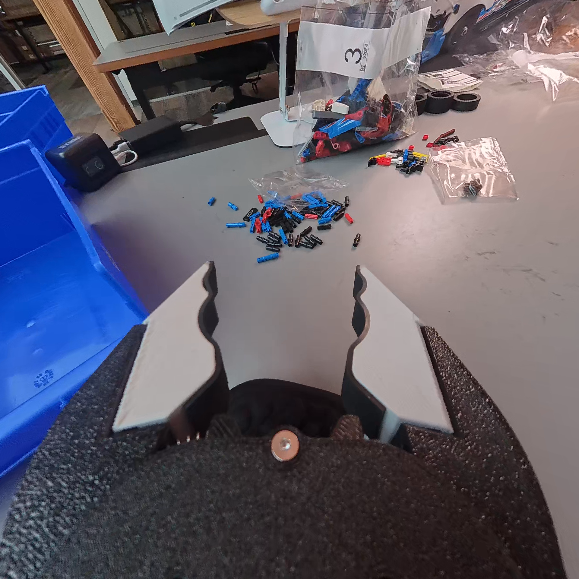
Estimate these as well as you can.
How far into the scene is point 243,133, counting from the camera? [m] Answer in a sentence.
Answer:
From where the picture was taken, point 243,133 is about 0.469 meters away.
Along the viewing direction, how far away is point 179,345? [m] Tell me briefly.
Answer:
The picture puts point 179,345 at a depth of 0.080 meters.
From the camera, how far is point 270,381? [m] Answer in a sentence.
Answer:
In this image, the depth of point 270,381 is roughly 0.179 meters.
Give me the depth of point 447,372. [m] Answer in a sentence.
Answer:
Relative to the camera, point 447,372 sits at a depth of 0.072 meters.
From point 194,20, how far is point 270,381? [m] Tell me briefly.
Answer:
Between point 194,20 and point 270,381, the distance is 2.509 meters.
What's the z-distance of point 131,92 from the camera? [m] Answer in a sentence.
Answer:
Seen from the camera, point 131,92 lies at a depth of 2.912 meters.
